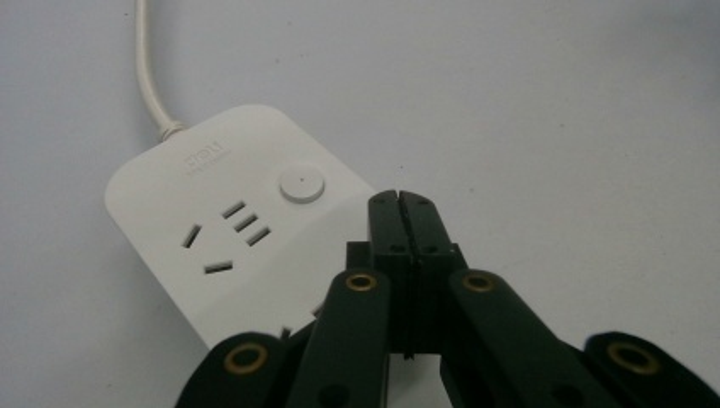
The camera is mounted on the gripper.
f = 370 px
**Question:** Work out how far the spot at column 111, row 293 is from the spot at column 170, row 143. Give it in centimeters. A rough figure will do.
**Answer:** I get 6 centimeters.

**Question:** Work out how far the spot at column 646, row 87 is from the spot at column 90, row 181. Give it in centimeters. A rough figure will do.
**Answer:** I get 30 centimeters.

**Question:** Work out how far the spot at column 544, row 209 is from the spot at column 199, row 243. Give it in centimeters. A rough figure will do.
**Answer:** I get 14 centimeters.

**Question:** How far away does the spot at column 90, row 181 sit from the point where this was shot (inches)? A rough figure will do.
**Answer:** It's 6 inches away.

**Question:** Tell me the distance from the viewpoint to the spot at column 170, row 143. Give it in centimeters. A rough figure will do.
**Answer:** Somewhere near 13 centimeters.

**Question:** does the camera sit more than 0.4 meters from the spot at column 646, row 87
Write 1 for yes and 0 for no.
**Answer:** 0

